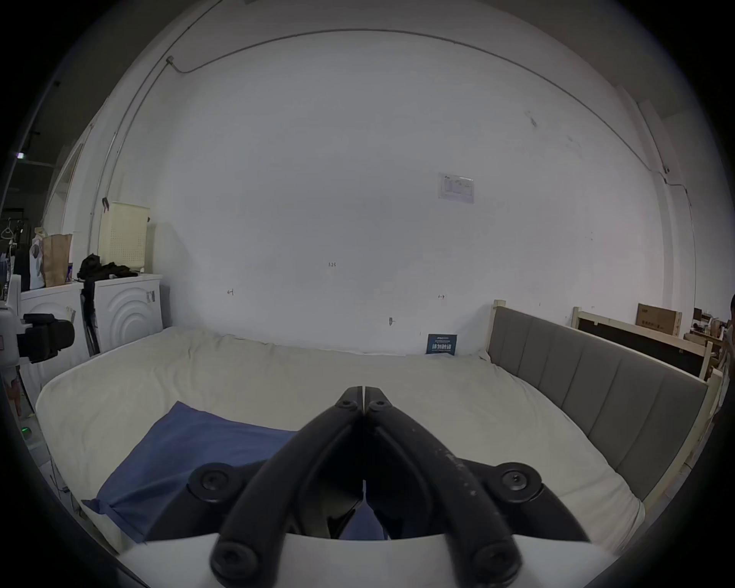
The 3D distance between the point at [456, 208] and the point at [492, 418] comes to 105.9 cm.
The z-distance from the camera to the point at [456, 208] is 111.6 cm.
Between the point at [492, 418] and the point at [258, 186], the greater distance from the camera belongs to the point at [258, 186].
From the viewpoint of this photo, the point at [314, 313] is 118.1 cm away.
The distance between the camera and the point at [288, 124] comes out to 105.0 cm.
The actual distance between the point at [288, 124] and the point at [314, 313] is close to 122.1 cm.
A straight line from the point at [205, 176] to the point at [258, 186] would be 49.9 cm long.
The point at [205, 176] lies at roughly 108.7 cm from the camera.
